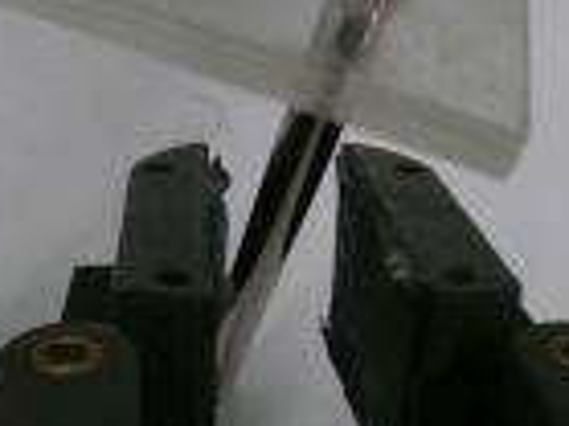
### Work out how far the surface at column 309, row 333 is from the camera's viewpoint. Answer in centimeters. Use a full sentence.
The estimated depth of the surface at column 309, row 333 from the camera is 13.2 cm.

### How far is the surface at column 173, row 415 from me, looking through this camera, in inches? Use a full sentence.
The surface at column 173, row 415 has a depth from the camera of 2.9 in.

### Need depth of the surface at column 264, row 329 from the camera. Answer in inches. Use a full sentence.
From where the picture was taken, the surface at column 264, row 329 is about 5.1 in away.

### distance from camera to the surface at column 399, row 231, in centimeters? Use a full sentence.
The range from the camera to the surface at column 399, row 231 is 8.8 cm.

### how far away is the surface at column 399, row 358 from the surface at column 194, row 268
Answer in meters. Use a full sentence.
The straight-line distance between the surface at column 194, row 268 and the surface at column 399, row 358 is 0.021 m.

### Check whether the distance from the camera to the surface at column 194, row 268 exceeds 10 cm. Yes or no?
no

